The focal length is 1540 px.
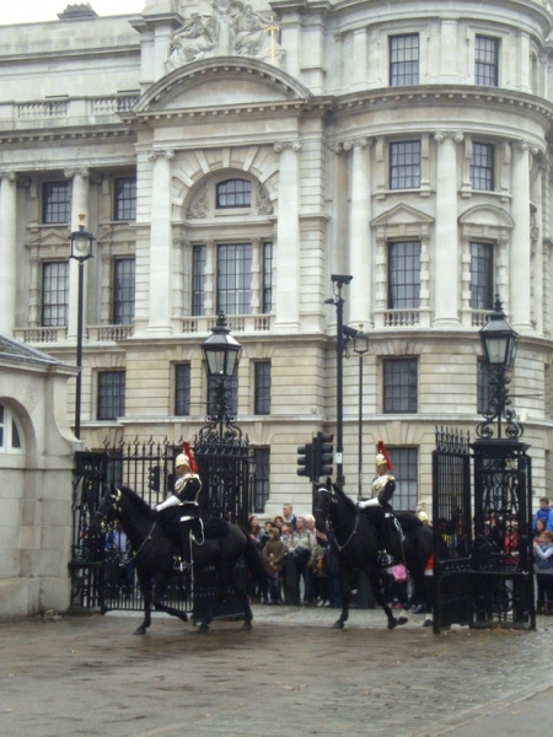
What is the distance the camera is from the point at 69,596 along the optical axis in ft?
89.1

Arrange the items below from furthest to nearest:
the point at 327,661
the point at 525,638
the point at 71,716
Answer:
the point at 525,638
the point at 327,661
the point at 71,716

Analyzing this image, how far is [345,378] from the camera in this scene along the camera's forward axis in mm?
58469

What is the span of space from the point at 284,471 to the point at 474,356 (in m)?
8.36

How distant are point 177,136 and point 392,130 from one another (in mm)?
8871

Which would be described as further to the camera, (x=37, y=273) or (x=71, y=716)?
(x=37, y=273)

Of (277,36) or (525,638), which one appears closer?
(525,638)

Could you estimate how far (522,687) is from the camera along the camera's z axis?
17.3 m

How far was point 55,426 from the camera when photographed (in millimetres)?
27453

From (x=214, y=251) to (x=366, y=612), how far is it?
109ft

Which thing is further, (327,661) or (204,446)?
(204,446)

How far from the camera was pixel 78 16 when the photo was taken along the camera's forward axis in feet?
234

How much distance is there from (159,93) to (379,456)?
123 feet

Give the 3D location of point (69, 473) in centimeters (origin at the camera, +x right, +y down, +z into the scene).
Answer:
(-369, 187, 2738)

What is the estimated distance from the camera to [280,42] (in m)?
60.3

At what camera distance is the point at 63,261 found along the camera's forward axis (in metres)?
65.8

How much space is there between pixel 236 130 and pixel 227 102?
115 cm

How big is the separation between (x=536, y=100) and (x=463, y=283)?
7.81m

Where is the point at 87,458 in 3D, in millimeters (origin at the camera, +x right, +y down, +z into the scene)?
(-3373, 1615, 27453)

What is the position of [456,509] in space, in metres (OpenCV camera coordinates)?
(2.92, 2.28, 24.89)

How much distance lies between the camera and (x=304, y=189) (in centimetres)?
5959

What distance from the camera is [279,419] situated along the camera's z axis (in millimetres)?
58406

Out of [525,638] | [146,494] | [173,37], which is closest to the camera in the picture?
[525,638]
